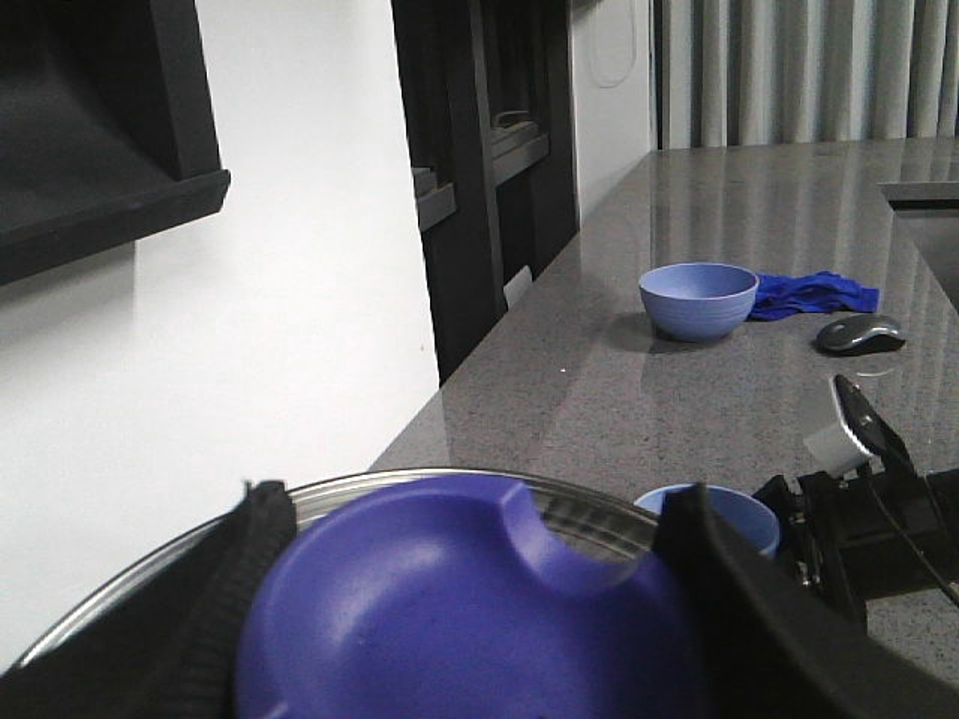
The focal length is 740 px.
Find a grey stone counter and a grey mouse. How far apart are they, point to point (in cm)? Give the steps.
Grey stone counter: at (630, 406), depth: about 78.7 cm
Grey mouse: at (859, 334), depth: about 84.7 cm
Offset across the image: about 28.2 cm
Depth offset = 84.7 - 78.7 = 6.0 cm
Distance = sqrt(offset across the image^2 + depth offset^2) = sqrt(28.2^2 + 6.0^2) = 28.8 cm
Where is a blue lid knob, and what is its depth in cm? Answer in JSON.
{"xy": [451, 601], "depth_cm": 10.8}
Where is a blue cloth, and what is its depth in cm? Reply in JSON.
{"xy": [809, 292], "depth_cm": 99.1}
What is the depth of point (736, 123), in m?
2.339
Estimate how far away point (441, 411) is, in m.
0.809
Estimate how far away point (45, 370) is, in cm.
38.2
